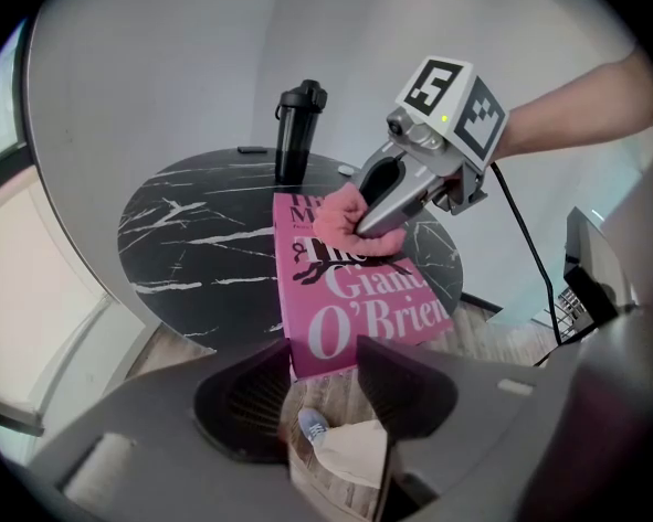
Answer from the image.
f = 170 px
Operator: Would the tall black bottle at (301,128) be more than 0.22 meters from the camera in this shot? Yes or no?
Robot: Yes
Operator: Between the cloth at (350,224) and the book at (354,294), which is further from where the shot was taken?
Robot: The cloth is more distant.
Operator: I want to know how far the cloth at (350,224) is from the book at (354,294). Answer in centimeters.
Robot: Estimated: 7.4 centimeters.
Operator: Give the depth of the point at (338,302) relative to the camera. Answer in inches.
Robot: It's about 5.3 inches away.
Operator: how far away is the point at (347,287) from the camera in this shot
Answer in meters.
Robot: Somewhere near 0.148 meters.
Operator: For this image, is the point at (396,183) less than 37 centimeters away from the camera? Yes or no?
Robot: Yes
